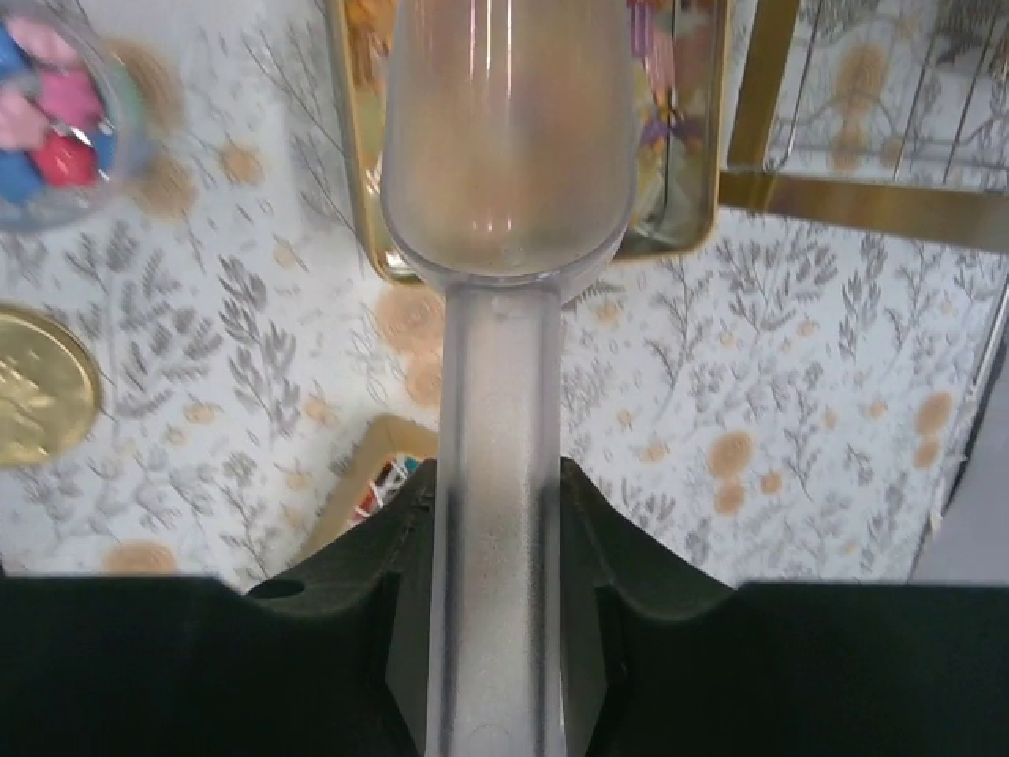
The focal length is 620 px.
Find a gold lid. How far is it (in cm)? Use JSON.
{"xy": [51, 390], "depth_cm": 30.3}
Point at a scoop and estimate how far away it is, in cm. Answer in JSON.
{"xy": [513, 134], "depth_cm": 12.0}
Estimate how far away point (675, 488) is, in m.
0.463
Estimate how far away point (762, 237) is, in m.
0.405
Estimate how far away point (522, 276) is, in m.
0.120
